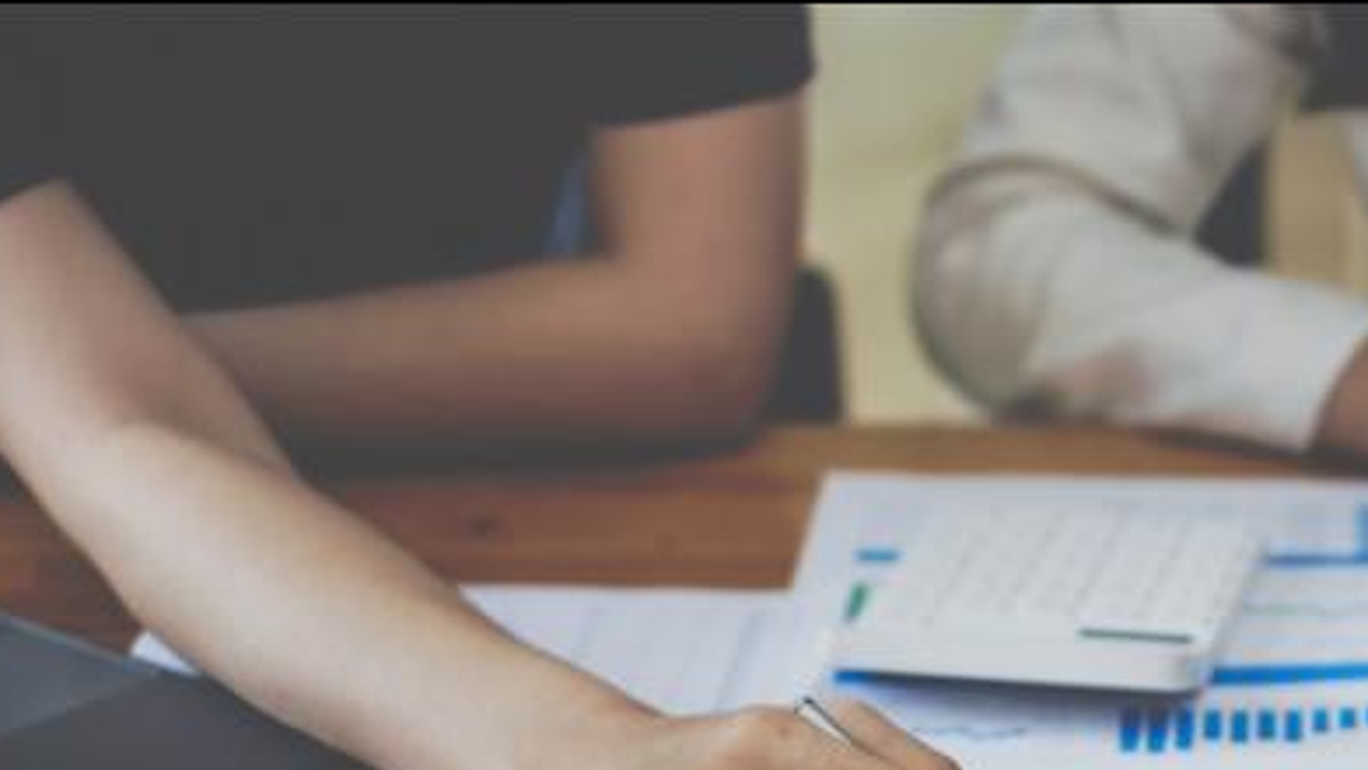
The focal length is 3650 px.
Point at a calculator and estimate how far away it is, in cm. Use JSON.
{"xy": [1058, 600], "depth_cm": 105.2}
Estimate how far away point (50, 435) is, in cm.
104.2
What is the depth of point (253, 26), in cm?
122.1
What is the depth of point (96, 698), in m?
1.010
